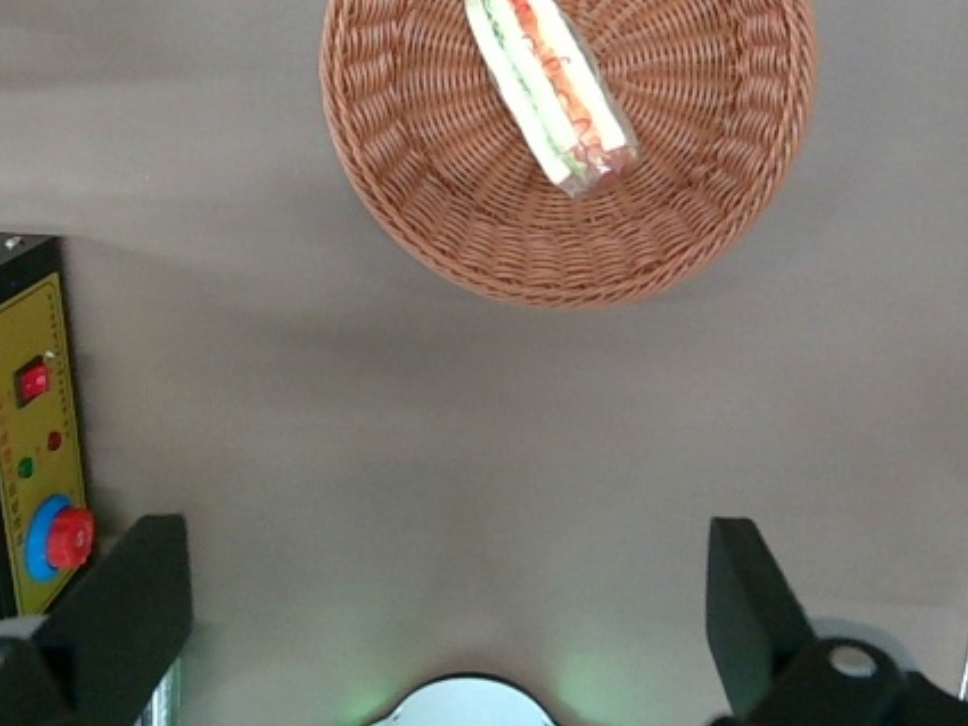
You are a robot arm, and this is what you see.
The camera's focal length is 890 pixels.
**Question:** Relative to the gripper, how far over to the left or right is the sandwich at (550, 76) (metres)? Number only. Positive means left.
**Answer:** -0.030

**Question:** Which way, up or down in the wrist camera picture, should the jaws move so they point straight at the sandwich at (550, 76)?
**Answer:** up

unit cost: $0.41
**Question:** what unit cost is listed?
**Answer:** The listed unit cost is $0.41.

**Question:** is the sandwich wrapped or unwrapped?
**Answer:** It's wrapped in clear packaging.

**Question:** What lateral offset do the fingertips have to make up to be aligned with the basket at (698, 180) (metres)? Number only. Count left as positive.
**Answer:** -0.130

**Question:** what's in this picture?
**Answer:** A wrapped sandwich sits in a round brown wicker basket on a grey surface, with dark gripper fingers at the bottom corners and part of a yellow control panel on the left.

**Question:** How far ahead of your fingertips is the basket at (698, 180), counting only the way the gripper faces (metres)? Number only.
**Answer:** 0.423

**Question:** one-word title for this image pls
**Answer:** Sandwich

